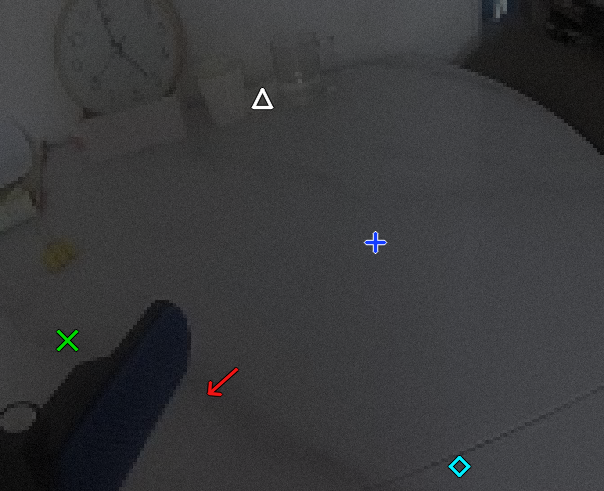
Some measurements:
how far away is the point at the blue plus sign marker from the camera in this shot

approx. 66.7 cm

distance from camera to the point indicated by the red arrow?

approx. 55.4 cm

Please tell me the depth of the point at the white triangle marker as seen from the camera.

approx. 94.1 cm

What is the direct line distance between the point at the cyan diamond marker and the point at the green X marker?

approx. 47.8 cm

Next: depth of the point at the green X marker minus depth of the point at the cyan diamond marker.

approx. 19.1 cm

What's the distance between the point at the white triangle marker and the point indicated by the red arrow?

approx. 56.9 cm

